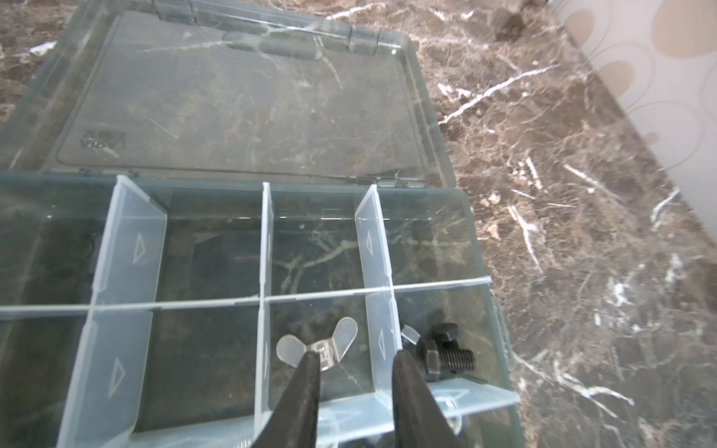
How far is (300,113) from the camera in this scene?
24.1 cm

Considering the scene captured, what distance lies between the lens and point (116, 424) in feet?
0.42

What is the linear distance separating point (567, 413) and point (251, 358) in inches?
10.22

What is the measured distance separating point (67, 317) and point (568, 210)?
1.453ft

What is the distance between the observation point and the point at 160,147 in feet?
0.66

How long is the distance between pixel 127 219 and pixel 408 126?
24.1 centimetres

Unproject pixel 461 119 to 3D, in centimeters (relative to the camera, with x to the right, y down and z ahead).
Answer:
(12.1, -11.2, 29.0)

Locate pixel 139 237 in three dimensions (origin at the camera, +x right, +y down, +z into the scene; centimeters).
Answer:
(-12.7, 0.8, 14.7)

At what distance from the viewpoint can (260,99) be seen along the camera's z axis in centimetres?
23.5

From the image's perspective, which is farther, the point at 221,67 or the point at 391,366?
the point at 221,67

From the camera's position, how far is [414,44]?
312mm

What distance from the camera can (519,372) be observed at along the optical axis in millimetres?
213

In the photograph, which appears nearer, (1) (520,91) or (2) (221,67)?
(2) (221,67)

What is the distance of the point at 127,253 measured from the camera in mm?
136

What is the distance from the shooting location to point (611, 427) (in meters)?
0.22

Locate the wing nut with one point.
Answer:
[316, 345]

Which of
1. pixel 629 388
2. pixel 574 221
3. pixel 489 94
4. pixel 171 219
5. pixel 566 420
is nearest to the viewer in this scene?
pixel 171 219

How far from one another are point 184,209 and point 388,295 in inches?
6.00

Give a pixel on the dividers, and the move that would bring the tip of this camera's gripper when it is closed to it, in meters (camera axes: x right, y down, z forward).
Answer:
[374, 248], offset (0.013, -0.035, 0.076)
